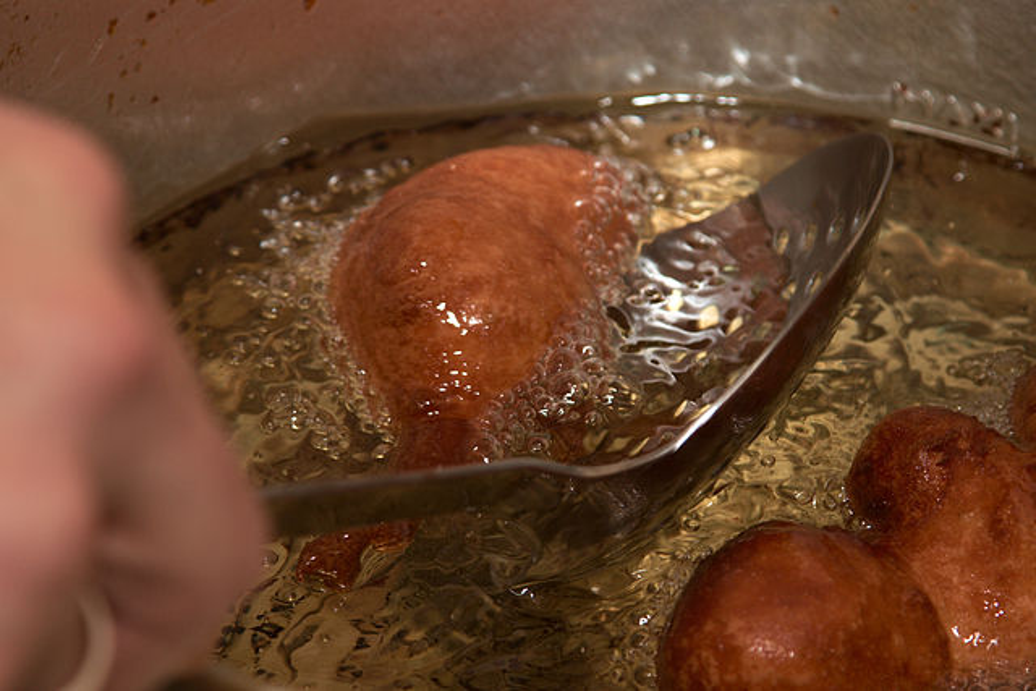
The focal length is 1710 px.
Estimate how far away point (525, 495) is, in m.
0.34
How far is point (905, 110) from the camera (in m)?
0.53
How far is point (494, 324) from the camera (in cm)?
39.6
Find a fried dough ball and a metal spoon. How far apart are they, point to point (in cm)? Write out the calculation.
Fried dough ball: at (470, 295), depth ≈ 39.5 cm
Metal spoon: at (703, 445), depth ≈ 37.1 cm
Gap in the image plane ≈ 6.1 cm
Depth gap = 39.5 - 37.1 = 2.4 cm
Straight-line distance = sqrt(gap in the image plane^2 + depth gap^2) = sqrt(6.1^2 + 2.4^2) = 6.6 cm
